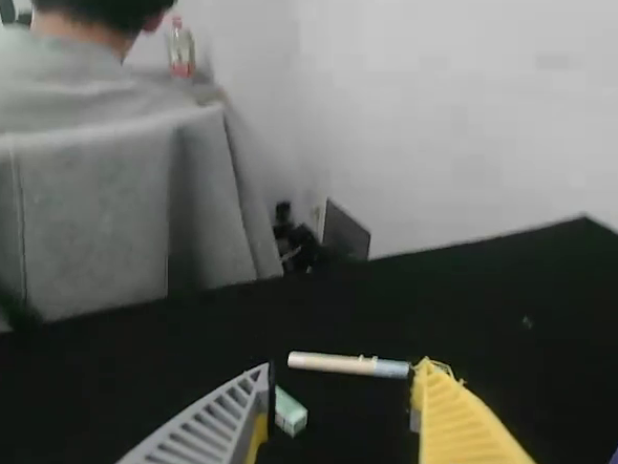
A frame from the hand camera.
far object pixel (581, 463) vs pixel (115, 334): Pixel (115, 334)
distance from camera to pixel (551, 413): 16 in
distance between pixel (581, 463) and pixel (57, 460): 15 in
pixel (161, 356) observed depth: 17 in
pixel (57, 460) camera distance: 14 in
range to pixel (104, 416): 15 in
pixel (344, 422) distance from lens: 15 in
